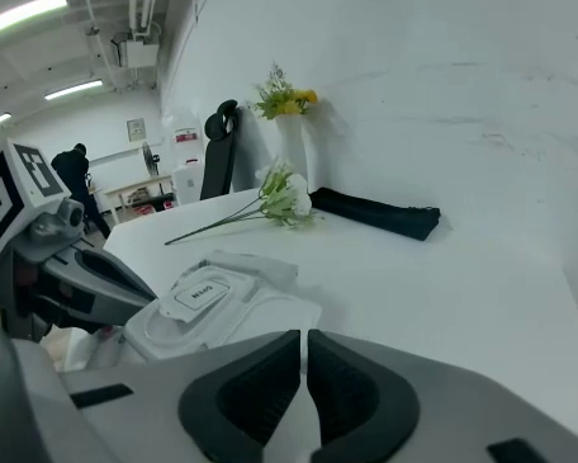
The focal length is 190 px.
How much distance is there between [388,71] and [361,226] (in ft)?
1.112

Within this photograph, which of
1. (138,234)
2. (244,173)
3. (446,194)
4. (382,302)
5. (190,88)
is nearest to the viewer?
(382,302)

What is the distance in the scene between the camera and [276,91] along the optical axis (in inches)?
17.27

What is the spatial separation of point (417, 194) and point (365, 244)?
0.185 m

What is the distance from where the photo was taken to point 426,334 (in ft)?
0.457

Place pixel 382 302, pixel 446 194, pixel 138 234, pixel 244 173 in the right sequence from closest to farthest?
1. pixel 382 302
2. pixel 446 194
3. pixel 138 234
4. pixel 244 173

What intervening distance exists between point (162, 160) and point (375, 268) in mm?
4888

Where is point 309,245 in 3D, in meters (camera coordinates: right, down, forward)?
(0.033, 0.022, 0.305)

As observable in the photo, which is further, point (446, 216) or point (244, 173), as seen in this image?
point (244, 173)

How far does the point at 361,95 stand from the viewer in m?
0.379

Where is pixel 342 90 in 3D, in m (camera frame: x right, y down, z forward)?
(0.128, -0.356, 0.412)

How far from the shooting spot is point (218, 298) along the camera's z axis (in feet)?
0.477

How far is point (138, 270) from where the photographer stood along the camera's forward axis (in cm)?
26.5

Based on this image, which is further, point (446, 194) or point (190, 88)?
point (190, 88)

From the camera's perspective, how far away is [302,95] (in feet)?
1.504

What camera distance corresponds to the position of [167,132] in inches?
55.31

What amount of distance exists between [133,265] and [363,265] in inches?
14.39

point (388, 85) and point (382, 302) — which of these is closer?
point (382, 302)

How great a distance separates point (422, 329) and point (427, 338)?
0.035 feet

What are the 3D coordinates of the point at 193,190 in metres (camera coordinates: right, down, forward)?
(-0.822, -0.349, 1.566)

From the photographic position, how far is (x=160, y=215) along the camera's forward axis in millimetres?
530

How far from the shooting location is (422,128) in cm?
29.9

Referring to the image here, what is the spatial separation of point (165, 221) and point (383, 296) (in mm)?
523
